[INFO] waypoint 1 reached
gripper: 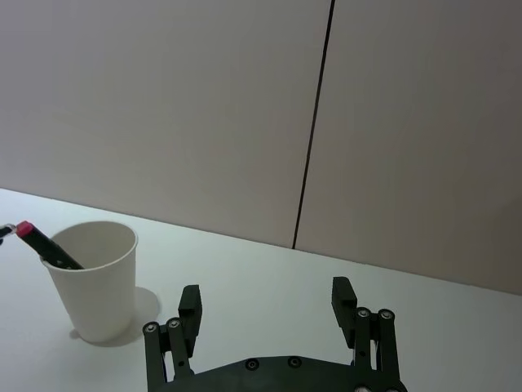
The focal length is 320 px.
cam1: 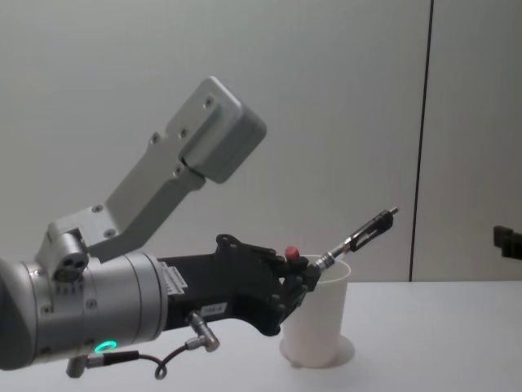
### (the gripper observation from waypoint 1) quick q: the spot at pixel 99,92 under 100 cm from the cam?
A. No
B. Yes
B. Yes

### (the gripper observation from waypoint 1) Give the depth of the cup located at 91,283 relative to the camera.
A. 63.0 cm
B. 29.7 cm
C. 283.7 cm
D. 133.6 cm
B. 29.7 cm

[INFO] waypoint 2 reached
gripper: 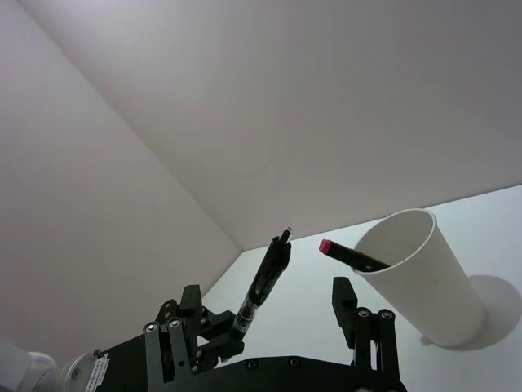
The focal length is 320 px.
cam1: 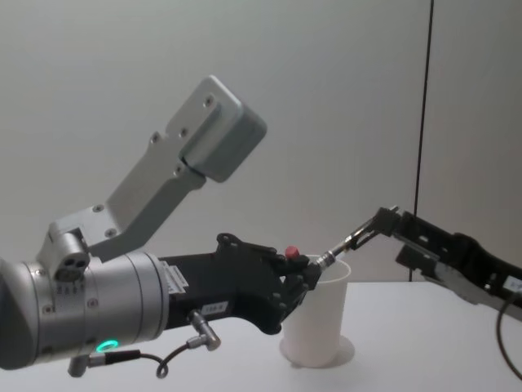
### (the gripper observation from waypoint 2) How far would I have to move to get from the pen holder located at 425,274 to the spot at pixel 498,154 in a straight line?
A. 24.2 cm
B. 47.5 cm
A. 24.2 cm

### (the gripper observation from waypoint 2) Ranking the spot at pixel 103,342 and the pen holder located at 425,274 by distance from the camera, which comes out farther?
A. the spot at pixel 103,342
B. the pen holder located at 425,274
A. the spot at pixel 103,342

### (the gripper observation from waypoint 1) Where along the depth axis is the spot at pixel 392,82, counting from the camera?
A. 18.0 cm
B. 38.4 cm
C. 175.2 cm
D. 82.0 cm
B. 38.4 cm

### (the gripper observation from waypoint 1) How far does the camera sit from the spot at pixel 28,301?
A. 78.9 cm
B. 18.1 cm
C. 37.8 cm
C. 37.8 cm

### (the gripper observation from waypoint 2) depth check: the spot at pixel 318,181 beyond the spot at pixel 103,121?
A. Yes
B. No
B. No

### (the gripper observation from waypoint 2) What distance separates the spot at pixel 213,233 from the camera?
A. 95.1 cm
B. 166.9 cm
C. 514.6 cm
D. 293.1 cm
A. 95.1 cm

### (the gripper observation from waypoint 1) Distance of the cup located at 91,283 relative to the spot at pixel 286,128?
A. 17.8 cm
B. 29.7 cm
B. 29.7 cm

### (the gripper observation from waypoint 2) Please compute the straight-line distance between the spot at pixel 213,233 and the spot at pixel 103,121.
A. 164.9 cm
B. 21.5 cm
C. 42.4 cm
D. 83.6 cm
C. 42.4 cm

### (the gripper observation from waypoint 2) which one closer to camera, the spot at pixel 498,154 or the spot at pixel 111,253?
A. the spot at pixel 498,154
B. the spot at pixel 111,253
A. the spot at pixel 498,154

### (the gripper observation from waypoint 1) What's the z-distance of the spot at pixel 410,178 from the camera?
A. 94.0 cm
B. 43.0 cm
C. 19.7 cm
B. 43.0 cm

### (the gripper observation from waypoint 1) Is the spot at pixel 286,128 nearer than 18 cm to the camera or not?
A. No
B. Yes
A. No

